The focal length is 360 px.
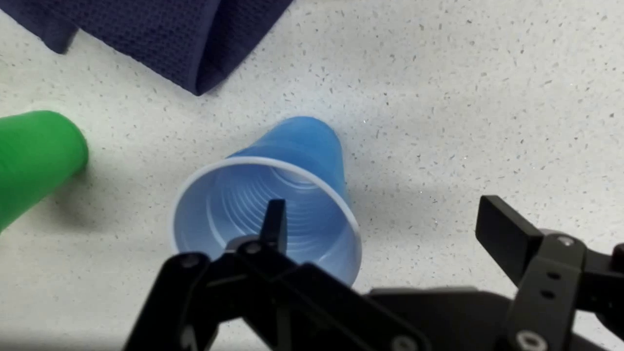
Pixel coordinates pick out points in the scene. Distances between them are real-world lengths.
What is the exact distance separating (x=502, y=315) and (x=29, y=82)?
1.191ft

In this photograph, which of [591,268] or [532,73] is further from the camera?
[532,73]

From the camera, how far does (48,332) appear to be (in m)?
0.452

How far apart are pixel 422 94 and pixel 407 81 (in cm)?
1.5

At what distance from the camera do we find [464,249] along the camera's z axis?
300 millimetres

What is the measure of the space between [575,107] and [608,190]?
0.071 m

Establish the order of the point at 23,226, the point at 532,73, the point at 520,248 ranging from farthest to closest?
the point at 23,226
the point at 532,73
the point at 520,248

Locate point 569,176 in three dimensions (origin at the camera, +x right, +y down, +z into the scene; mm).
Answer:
(184, 1, 259)

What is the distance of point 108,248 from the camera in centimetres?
36.8

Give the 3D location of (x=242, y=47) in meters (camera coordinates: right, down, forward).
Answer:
(-0.050, -0.088, 0.245)

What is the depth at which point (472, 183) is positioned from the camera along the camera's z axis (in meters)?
0.273

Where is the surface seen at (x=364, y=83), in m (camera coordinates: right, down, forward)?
(0.035, -0.065, 0.252)

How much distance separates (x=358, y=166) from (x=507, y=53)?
12.5 cm

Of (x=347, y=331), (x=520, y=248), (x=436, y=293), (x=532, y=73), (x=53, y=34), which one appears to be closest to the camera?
(x=347, y=331)

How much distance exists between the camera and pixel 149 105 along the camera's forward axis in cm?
28.6

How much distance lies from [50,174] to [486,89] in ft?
1.053

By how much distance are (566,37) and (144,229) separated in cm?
37.1

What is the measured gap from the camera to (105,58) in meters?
0.274

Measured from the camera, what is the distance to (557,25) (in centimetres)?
21.8

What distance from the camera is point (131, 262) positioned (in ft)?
1.220

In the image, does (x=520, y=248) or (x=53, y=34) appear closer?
(x=520, y=248)

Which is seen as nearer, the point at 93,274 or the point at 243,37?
the point at 243,37

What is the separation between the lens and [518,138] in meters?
0.252
